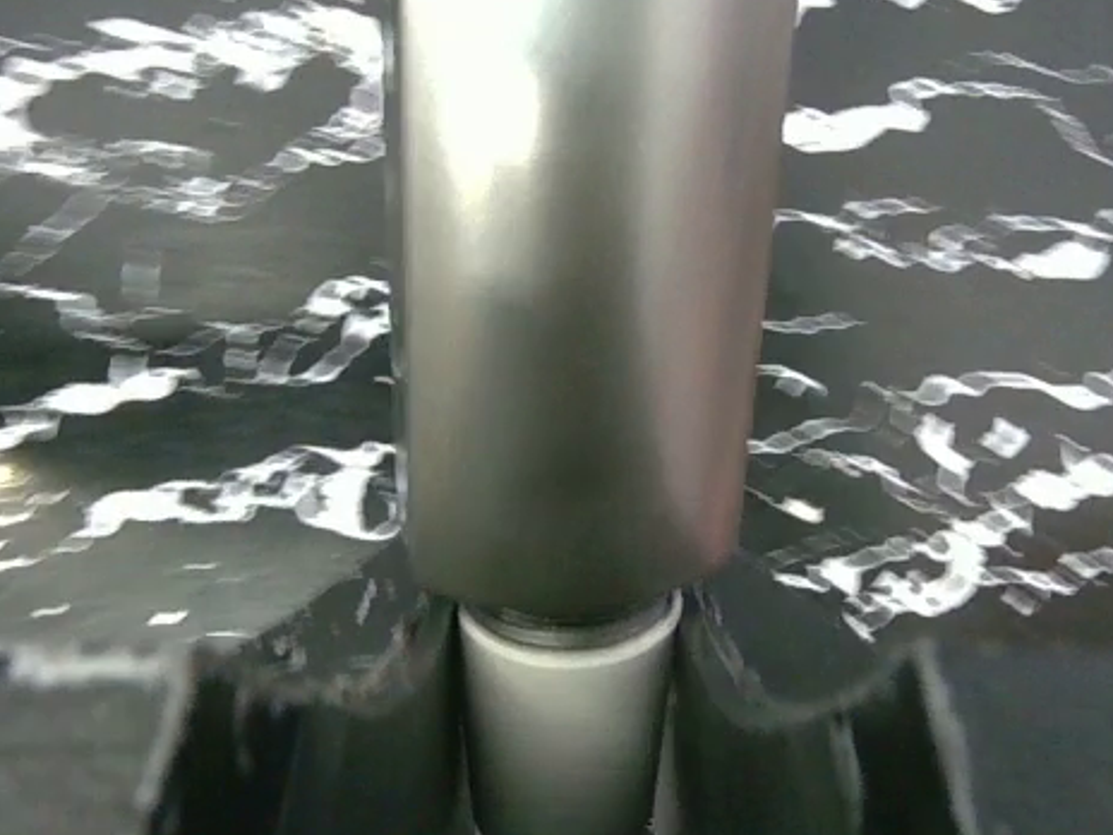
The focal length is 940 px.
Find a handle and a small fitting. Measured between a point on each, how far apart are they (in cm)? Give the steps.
Handle: at (596, 181), depth ~ 6.7 cm
Small fitting: at (567, 694), depth ~ 8.9 cm
Offset across the image ~ 4.5 cm
Depth offset = 8.9 - 6.7 = 2.2 cm
Straight-line distance = sqrt(offset across the image**2 + depth offset**2) = sqrt(4.5**2 + 2.2**2) = 5.0 cm
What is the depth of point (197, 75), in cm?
28.5
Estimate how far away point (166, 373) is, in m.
0.260
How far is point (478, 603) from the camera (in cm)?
8.3
